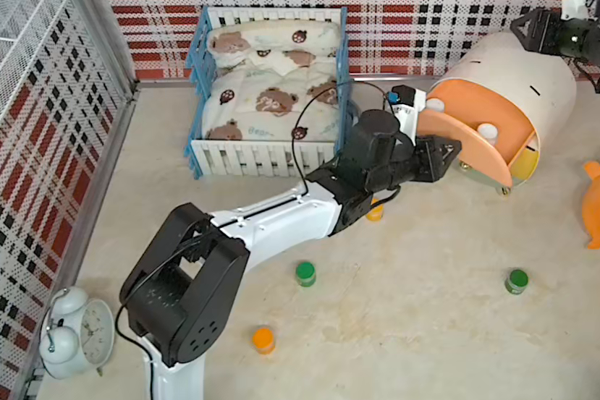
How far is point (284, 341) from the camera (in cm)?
86.8
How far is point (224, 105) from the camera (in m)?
1.07
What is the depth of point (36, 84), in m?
0.94
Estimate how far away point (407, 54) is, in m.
1.26
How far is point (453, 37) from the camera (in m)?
1.22
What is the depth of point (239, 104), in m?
1.08
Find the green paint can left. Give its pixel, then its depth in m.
(305, 273), 0.902 m
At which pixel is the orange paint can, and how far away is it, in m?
(264, 343), 0.832 m
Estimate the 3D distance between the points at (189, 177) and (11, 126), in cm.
31.8
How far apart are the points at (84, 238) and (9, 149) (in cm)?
23.5
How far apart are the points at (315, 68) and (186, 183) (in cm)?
35.5
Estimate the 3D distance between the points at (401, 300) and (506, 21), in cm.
64.9
